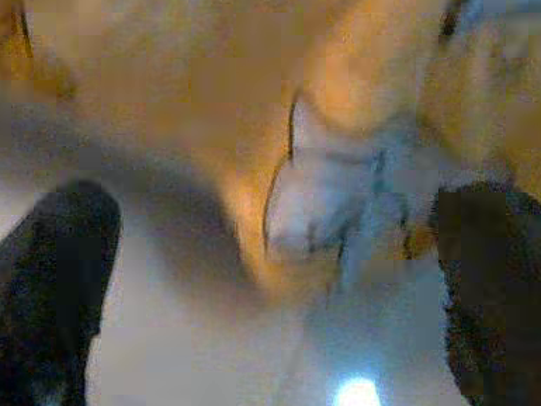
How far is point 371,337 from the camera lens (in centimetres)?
70.1

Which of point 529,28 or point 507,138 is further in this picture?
point 507,138

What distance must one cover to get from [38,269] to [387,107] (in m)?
0.285

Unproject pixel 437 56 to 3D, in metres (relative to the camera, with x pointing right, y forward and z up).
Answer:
(0.088, 0.307, 0.077)

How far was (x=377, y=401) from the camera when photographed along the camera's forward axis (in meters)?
0.682

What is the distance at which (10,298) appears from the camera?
0.066 metres

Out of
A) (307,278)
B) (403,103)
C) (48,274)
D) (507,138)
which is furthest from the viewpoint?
(307,278)

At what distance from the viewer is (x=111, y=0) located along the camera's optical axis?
1.078 ft

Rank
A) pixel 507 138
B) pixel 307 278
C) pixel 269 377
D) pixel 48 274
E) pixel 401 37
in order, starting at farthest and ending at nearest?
pixel 269 377 → pixel 307 278 → pixel 507 138 → pixel 401 37 → pixel 48 274

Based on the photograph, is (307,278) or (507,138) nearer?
(507,138)

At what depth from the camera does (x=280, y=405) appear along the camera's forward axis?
2.195 feet

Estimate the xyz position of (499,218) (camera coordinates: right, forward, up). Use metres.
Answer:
(0.033, 0.086, -0.002)

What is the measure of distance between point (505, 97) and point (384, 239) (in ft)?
0.576

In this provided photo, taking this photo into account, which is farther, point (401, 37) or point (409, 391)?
point (409, 391)

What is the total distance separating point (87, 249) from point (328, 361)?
63.6 centimetres

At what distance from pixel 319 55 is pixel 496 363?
263mm

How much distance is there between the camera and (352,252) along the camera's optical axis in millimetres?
467

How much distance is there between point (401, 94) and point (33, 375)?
0.293 m

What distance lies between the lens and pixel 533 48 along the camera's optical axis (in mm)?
311

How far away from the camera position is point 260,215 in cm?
44.7

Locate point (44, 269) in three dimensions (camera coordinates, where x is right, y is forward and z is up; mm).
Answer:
(-29, 73, -8)

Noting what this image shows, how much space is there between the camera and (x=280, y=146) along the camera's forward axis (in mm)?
400

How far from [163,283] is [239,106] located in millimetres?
356
